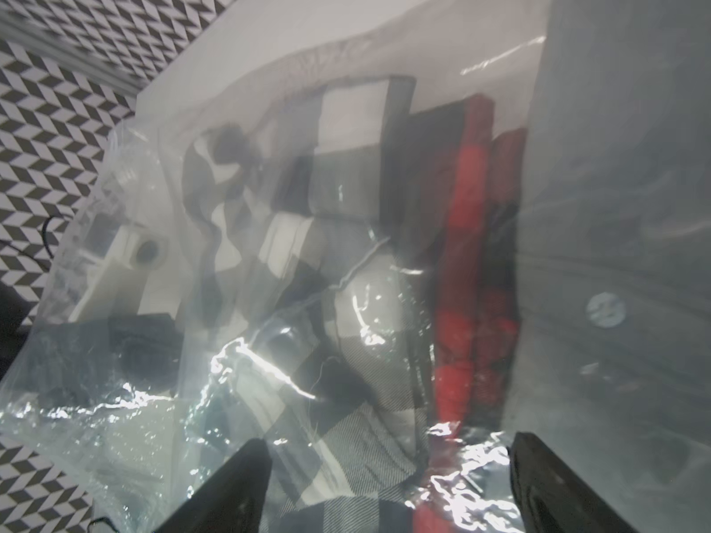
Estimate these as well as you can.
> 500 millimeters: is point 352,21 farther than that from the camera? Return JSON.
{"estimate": false}
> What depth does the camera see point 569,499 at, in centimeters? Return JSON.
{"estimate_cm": 6.3}
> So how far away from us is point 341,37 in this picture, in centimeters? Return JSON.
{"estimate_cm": 26.2}
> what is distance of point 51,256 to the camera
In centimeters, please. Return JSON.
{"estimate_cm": 56.6}
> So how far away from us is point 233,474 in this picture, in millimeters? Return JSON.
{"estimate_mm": 73}
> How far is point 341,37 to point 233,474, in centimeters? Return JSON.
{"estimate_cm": 30.2}
